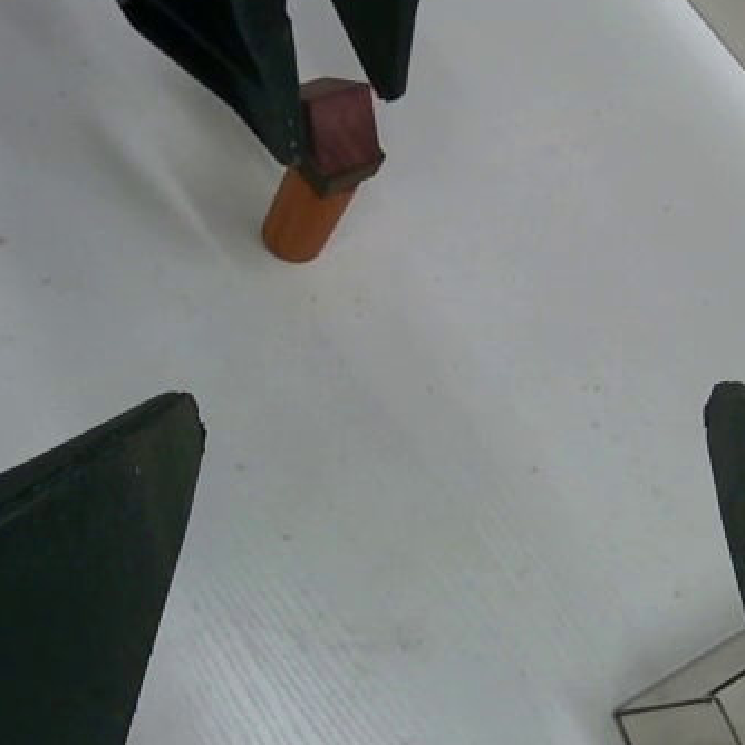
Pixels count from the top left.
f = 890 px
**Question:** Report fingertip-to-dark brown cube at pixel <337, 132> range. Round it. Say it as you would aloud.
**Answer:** Twenty centimetres.

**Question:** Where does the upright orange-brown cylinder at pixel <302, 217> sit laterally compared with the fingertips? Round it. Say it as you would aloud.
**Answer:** Left seven centimetres.

